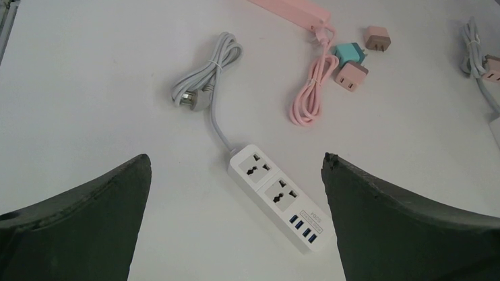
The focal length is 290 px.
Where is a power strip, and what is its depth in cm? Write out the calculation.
Pixel: (290, 208)
Opposite edges: (235, 154), (325, 244)
Size in pixels = √((325 - 235)² + (244 - 154)²) = 127 px
Real size ≈ 15.8 cm
Distance = focal length · real size / size in pixels = 290 · 15.8 / 127 = 36.1 cm
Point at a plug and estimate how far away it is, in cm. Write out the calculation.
Pixel: (354, 73)
Opposite edges: (344, 87), (359, 65)
Size in pixels = √((359 - 344)² + (87 - 65)²) = 27 px
Real size ≈ 4.7 cm
Distance = focal length · real size / size in pixels = 290 · 4.7 / 27 = 50.5 cm
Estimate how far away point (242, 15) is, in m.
0.591
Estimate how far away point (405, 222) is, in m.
0.075
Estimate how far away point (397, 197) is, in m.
0.088
